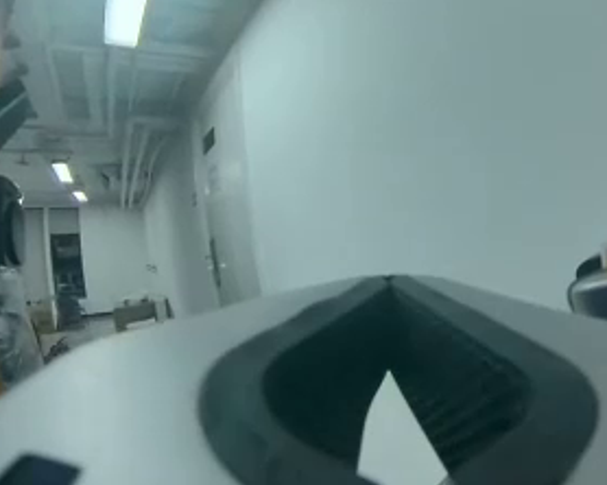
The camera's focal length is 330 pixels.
measured depth of the spot at pixel (197, 208):
222 cm.
sensor-to-spot at pixel (250, 289) distance:
165 cm.
spatial distance the spot at pixel (433, 121) to the spot at pixel (197, 208):
188 cm.
the spot at pixel (433, 121) depth (from camera):
60 cm.
the spot at pixel (97, 103) distance to camera:
206 cm.
closer to viewer the spot at pixel (193, 175) vs the spot at pixel (507, 250):
The spot at pixel (507, 250).
lens-to-spot at pixel (180, 99) distance:
229 cm.
the spot at pixel (180, 99) / the spot at pixel (193, 175) distance:
61 cm.
